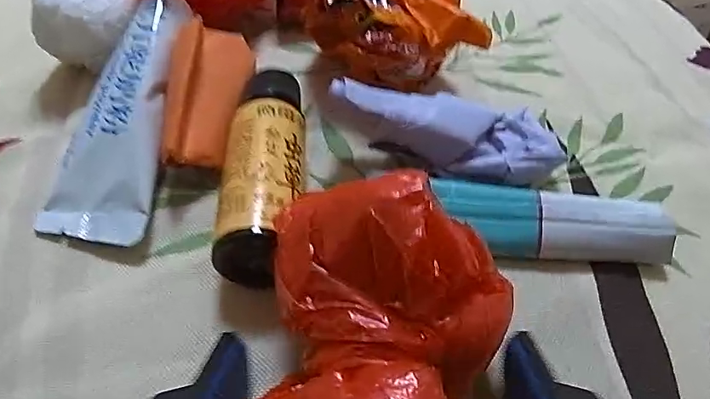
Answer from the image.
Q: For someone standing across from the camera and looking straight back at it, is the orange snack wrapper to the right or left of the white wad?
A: Left.
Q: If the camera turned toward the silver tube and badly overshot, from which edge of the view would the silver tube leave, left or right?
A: Right.
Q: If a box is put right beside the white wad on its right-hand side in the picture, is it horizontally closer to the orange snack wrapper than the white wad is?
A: Yes.
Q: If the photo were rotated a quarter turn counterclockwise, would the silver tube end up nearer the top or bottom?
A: Bottom.
